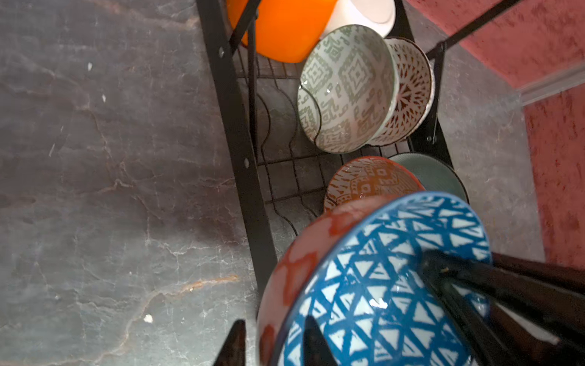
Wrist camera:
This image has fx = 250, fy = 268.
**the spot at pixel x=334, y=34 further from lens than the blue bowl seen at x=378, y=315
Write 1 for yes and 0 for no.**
1

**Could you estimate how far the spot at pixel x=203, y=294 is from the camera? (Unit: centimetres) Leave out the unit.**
22.7

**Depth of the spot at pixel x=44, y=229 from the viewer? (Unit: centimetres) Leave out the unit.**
17.8

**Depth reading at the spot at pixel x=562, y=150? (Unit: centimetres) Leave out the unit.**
67.6

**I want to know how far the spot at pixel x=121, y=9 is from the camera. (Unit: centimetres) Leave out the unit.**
23.9

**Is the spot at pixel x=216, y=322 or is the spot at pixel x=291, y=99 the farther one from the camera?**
spot at pixel x=291, y=99

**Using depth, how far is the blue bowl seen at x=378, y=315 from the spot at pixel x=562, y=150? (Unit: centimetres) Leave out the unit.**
82.1

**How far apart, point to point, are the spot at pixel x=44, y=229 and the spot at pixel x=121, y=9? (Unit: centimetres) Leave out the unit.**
20.2

